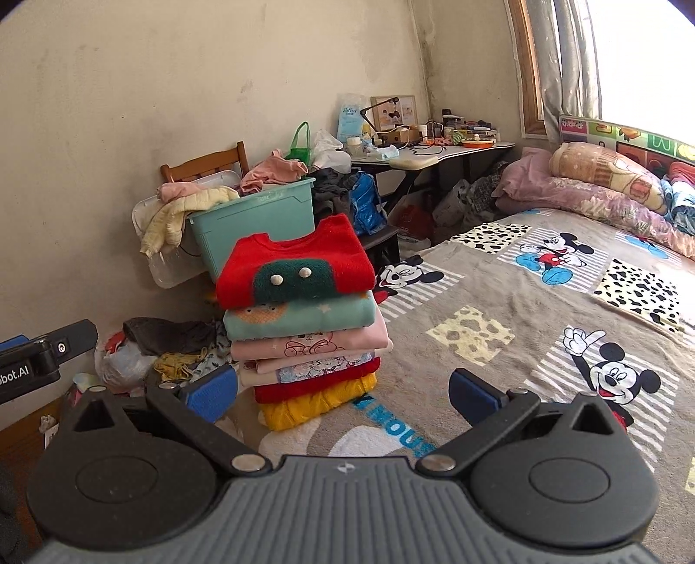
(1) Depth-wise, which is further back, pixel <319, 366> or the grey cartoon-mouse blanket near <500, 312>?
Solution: The grey cartoon-mouse blanket near <500, 312>.
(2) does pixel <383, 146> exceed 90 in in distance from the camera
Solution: No.
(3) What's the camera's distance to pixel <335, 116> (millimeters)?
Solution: 1614 mm.
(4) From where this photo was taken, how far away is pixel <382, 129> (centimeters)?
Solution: 171.5 cm.
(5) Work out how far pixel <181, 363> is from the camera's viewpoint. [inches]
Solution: 47.7 in.
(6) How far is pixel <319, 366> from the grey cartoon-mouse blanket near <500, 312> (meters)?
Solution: 0.425 m.
